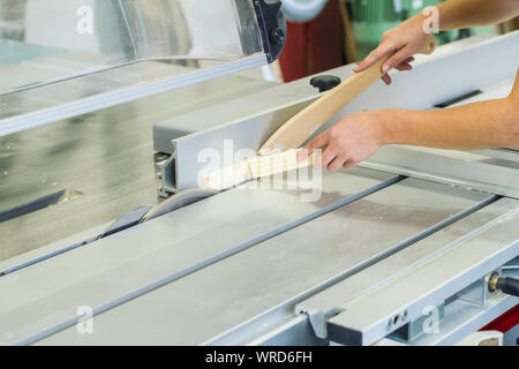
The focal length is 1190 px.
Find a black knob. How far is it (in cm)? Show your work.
Location: (325, 82)
Edges: (310, 83), (339, 81)
Size in pixels = √((339 − 310)² + (83 − 81)²) = 29 px
Real size ≈ 5.5 cm
Depth = focal length × real size / size in pixels = 1190 × 5.5 / 29 = 225.7 cm
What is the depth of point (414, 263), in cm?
177.8
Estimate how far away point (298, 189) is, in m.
2.036
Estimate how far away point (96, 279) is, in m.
1.740
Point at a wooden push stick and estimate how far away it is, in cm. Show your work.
Location: (328, 106)
Edges: (258, 152), (431, 35)
Size in pixels = √((431 − 258)² + (152 − 35)²) = 209 px
Real size ≈ 37.3 cm
Depth = focal length × real size / size in pixels = 1190 × 37.3 / 209 = 212.4 cm
